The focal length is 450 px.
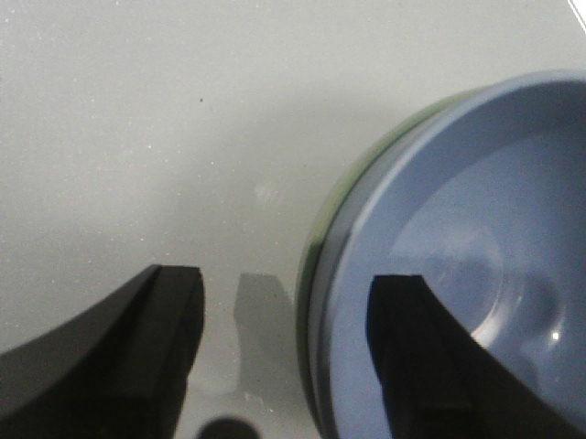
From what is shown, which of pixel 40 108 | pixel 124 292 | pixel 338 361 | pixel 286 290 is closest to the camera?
pixel 124 292

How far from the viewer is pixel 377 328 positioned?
0.340ft

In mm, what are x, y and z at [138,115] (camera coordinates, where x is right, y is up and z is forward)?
(-56, 30, 163)

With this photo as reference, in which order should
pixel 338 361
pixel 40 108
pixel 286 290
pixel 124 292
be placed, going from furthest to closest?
pixel 286 290 > pixel 40 108 > pixel 338 361 > pixel 124 292

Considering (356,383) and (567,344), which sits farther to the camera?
(567,344)

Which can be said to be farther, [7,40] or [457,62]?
[457,62]

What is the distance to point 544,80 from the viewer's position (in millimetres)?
114

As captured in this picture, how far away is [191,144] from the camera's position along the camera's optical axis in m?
0.168

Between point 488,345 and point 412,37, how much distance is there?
0.412ft

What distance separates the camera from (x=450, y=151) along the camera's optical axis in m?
0.149

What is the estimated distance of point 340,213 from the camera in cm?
12.4

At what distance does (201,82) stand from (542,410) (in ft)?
0.470

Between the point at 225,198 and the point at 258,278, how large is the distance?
0.111 ft

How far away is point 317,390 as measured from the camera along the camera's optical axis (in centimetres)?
11.2

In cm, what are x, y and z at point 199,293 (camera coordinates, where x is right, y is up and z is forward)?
(-2.3, -2.3, 11.0)

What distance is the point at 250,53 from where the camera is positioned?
6.71 inches

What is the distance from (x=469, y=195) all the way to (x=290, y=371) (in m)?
0.098

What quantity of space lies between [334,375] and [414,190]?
6.7cm

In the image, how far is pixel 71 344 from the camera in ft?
0.254

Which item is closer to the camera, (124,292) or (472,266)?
(124,292)

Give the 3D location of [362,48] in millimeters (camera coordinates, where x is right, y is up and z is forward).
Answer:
(27, 60, 180)

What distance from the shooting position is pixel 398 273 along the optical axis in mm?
166

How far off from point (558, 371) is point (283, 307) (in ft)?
0.341
